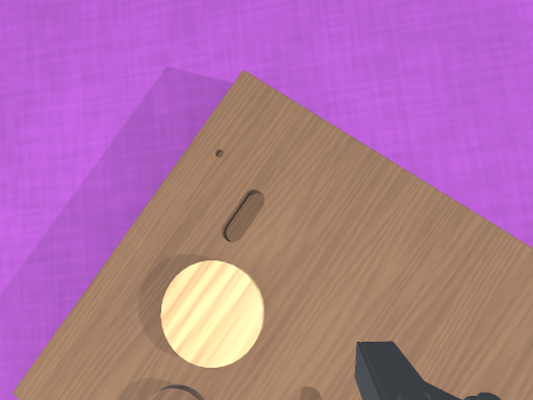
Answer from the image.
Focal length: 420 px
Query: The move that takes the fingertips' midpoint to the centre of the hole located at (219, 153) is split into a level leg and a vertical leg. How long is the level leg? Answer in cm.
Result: 8.6
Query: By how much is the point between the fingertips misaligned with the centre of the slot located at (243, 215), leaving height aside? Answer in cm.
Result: 5.1
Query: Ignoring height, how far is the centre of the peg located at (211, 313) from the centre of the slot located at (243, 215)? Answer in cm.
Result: 5.1
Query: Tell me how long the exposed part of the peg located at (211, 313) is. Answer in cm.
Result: 0.7
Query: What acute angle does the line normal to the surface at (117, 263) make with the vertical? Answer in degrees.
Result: 0
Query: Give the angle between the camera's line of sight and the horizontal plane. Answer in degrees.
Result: 79
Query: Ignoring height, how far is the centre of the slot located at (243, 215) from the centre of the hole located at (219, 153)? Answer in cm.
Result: 3.6
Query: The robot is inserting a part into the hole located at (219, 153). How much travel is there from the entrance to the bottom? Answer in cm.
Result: 0.5
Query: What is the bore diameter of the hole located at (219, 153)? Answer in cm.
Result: 0.4
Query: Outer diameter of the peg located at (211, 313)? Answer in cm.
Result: 5.1
